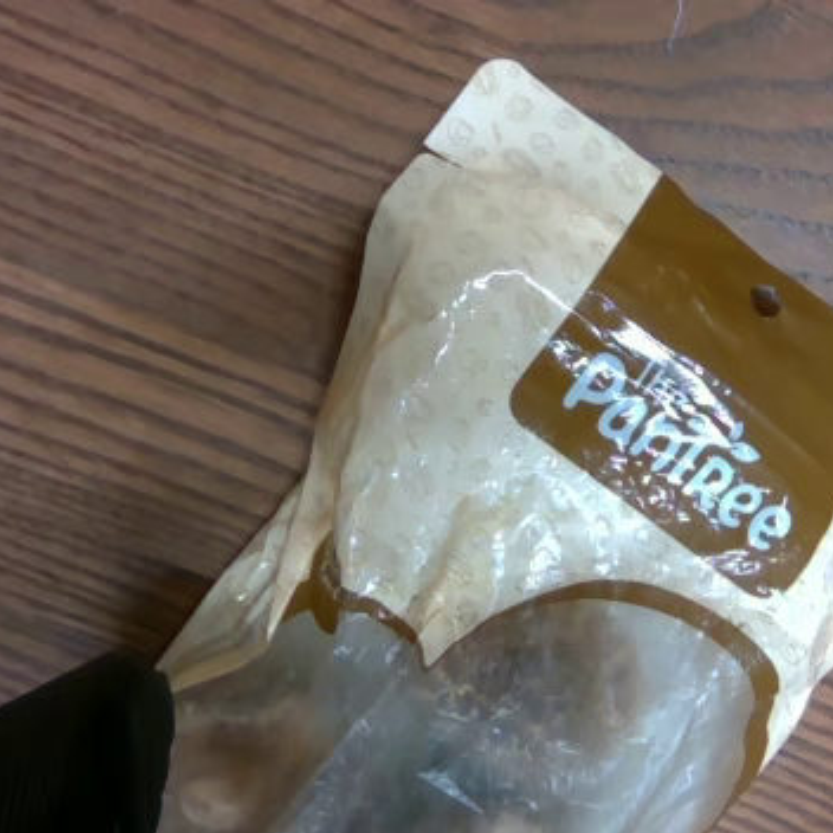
side shift to align with the packet - 2.2 centimetres to the right.
remaining TCP advance to the packet - 6.0 centimetres.
